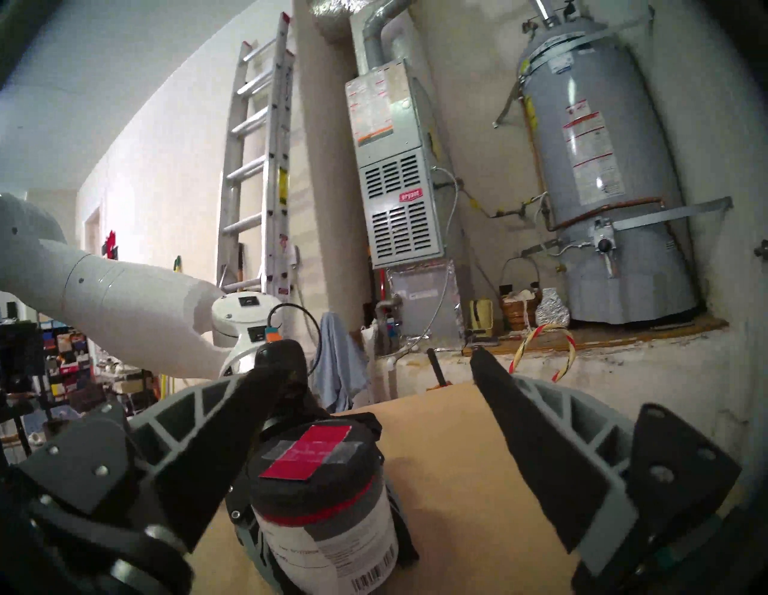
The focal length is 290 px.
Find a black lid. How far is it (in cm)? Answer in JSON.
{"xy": [334, 484], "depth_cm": 11.4}
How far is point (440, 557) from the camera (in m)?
0.15
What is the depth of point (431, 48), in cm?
198.6
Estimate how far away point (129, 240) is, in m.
2.61
